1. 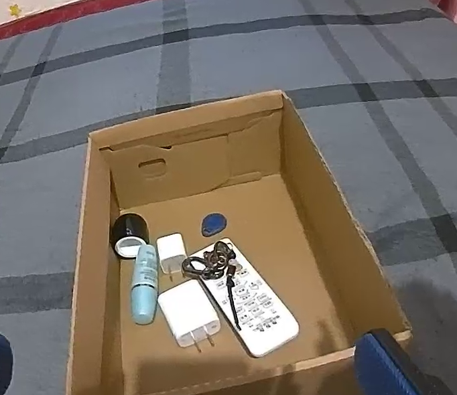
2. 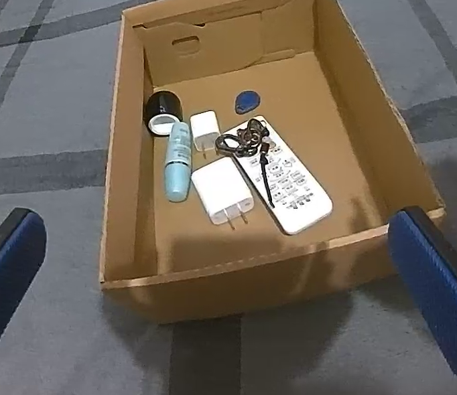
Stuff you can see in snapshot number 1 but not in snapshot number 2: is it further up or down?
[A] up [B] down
A
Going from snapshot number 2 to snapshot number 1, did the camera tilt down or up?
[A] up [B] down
A
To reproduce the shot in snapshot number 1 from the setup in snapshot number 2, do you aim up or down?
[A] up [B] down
A
